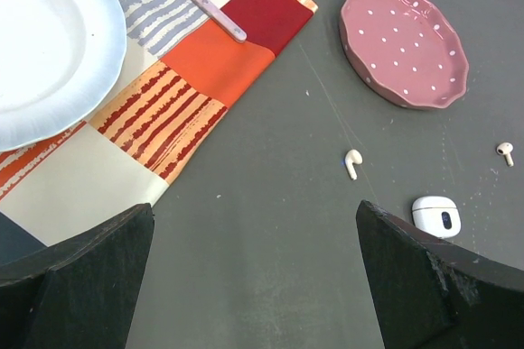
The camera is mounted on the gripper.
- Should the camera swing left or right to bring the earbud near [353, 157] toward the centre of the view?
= right
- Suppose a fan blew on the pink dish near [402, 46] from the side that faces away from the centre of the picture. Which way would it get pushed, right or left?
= left
